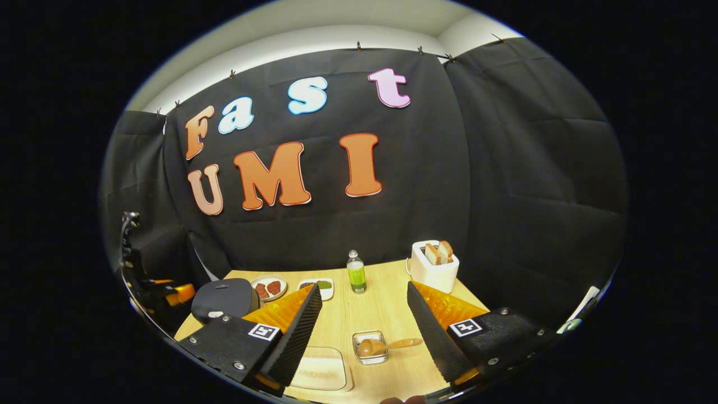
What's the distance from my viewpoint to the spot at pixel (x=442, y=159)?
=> 80.5 cm.
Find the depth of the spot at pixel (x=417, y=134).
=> 77.1 cm.
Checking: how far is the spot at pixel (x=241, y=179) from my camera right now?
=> 76.0 cm.
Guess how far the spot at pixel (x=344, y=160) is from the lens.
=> 78.5 cm.
